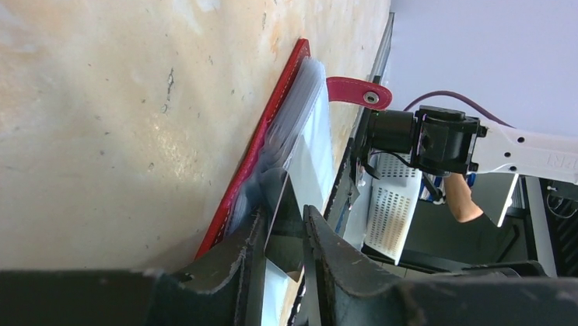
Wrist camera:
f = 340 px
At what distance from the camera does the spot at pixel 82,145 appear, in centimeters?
It's about 6.4 cm away.
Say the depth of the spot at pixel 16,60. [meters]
0.051 m or so.
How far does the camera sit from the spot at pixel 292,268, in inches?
Roughly 6.8 in.
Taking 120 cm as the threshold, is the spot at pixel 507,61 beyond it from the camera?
No.
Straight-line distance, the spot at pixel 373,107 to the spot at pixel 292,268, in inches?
It comes to 4.6 in.
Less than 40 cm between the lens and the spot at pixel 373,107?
Yes.
